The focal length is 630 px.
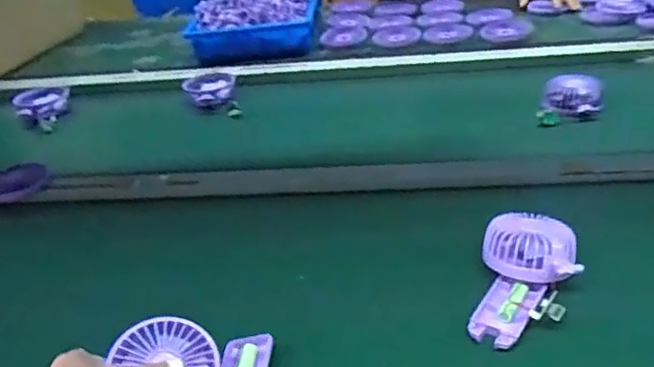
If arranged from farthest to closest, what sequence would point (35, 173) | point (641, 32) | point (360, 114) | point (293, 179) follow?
point (641, 32)
point (360, 114)
point (35, 173)
point (293, 179)

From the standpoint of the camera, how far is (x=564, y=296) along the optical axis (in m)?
0.573

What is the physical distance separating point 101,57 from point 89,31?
0.087 m

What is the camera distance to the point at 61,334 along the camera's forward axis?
1.298 m

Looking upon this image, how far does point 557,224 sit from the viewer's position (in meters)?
0.623

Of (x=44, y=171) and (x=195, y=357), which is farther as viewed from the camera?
(x=44, y=171)

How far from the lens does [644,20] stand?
1.225 meters

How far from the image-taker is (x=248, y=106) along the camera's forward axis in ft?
3.688

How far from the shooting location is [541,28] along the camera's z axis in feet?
4.085

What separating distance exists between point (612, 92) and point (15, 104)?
3.539 ft

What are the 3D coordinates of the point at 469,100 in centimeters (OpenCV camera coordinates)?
(24.1, -14.0, 105.6)

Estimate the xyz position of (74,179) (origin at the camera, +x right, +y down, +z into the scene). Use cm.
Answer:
(-37.5, -0.6, 96.2)

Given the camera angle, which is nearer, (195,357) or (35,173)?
(195,357)

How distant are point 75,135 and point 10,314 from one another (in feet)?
1.193

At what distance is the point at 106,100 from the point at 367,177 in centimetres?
64.2

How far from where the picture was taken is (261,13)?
51.75 inches

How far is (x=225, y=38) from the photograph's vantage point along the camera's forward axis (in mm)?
1301

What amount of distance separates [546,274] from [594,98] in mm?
453

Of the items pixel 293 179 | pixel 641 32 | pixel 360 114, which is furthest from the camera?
pixel 641 32

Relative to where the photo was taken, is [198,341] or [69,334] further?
[69,334]

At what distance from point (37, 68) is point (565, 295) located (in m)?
1.356

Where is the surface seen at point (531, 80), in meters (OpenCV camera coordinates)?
(0.351, -0.177, 1.069)

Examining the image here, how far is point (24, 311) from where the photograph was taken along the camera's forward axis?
4.041 feet
